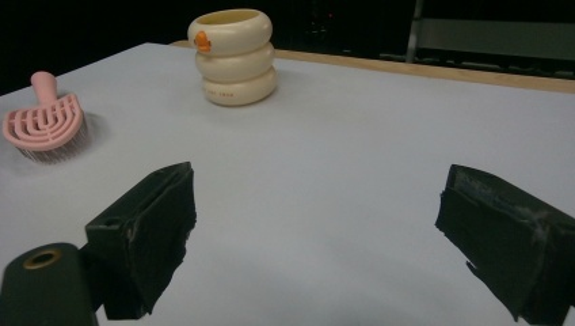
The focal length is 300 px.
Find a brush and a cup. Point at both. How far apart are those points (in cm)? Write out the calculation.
Brush: pixel (46, 122), depth ≈ 32.1 cm
Cup: pixel (232, 56), depth ≈ 34.0 cm
Gap in the image plane ≈ 21.6 cm
Depth gap = 34.0 - 32.1 = 1.9 cm
Distance = √(gap in the image plane² + depth gap²) = √(21.6² + 1.9²) = 21.7 cm
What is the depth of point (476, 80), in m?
0.42
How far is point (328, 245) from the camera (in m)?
0.20
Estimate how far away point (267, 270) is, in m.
0.19
